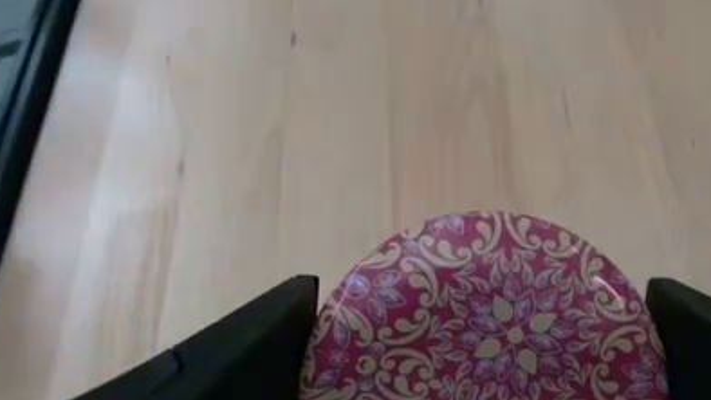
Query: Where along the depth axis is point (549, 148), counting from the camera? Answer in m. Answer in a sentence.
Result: From the viewpoint of this photo, point (549, 148) is 0.20 m away.
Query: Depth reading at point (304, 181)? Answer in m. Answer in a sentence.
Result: The z-distance from the camera to point (304, 181) is 0.23 m.
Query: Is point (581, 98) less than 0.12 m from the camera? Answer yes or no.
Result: no
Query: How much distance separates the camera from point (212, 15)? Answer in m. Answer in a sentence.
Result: Looking through the camera, point (212, 15) is about 0.30 m away.
